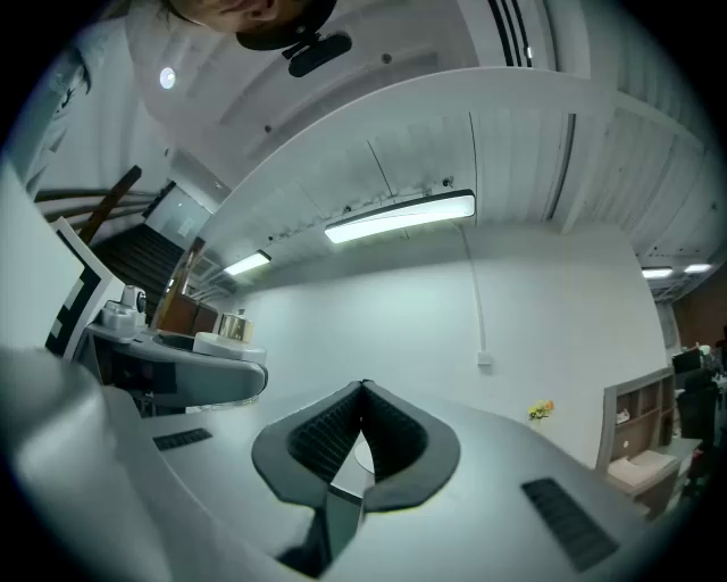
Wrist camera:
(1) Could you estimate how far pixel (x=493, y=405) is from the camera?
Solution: Roughly 0.845 meters from the viewpoint.
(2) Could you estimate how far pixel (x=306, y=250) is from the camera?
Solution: Roughly 2.210 meters from the viewpoint.
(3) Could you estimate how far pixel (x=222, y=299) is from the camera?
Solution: Roughly 3.505 meters from the viewpoint.
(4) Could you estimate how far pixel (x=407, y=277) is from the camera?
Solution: Roughly 1.581 meters from the viewpoint.
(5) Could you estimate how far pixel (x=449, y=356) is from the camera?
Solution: Roughly 1.127 meters from the viewpoint.
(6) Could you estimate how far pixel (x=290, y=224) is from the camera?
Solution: Roughly 1.790 meters from the viewpoint.
